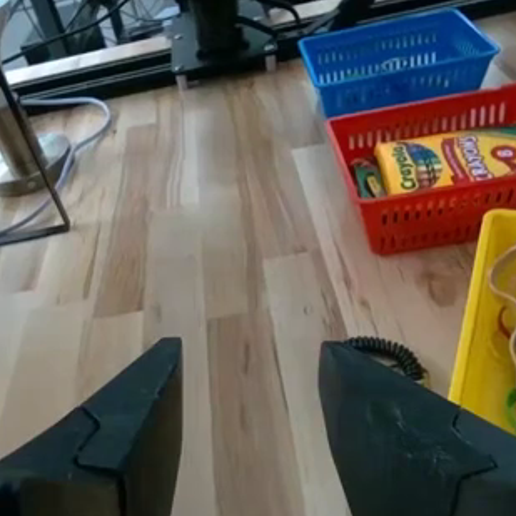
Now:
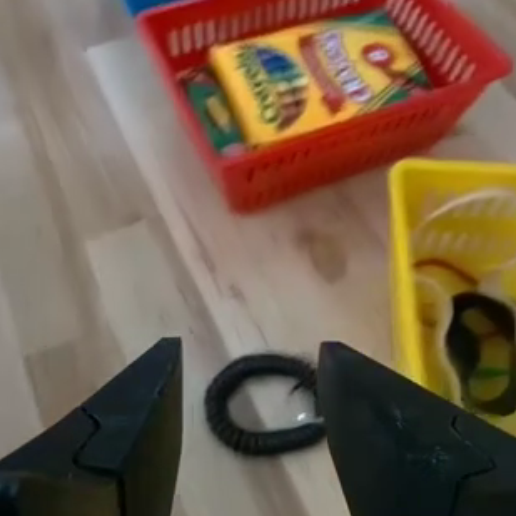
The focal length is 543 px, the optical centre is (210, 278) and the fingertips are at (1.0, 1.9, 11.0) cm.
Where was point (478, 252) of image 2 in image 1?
out of view
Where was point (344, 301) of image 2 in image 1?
[448, 320]
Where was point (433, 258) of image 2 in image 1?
out of view
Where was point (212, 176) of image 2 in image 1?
[361, 225]
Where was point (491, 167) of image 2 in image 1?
out of view
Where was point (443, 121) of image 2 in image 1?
out of view
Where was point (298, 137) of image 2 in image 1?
[422, 194]
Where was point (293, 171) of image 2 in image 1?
[420, 223]
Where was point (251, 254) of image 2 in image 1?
[382, 281]
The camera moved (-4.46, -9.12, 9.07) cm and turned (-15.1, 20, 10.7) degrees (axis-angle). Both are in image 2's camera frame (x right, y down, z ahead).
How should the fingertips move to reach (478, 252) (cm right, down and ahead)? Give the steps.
In image 1: out of view, so can't triangulate
Depth ≈ 25.0 cm
Right of the camera ≈ 12.5 cm
Down from the camera ≈ -1.2 cm
Offset = (right, down, depth) − fingertips = (12.5, -1.2, 25.0) − (1.0, 1.9, 11.0) = (11.5, -3.1, 14.0) cm
Is that point where the fingertips would close? no
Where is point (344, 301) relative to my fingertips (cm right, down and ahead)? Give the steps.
In image 1: (448, 320)
Lens distortion: small
Without the rotation = (448, 320) rotated by (15.1, -20, -10.7) degrees = (238, 152)
Disparity in y = 152 − 301 = -149 px
Pixels from centre = 152 − 278 = -126 px
Depth = (focal length × move down − pixels from centre × move ahead) / disparity = (543 × (-9.12) − (-126) × 9.07) / (-149) = (-4952.16 − (-1142.82)) / (-149) = -3809.34 / (-149) = 25.6 cm
Right of the camera = (x − centre x) × depth / focal length = (344 − 210) × 25.6 / 543 = 6.3 cm
Down from the camera = (y − centre y) × depth / focal length = (301 − 278) × 25.6 / 543 = 1.1 cm
Offset = (right, down, depth) − fingertips = (6.3, 1.1, 25.6) − (1.0, 1.9, 11.0) = (5.3, -0.8, 14.6) cm
Is that point where the fingertips would close? no
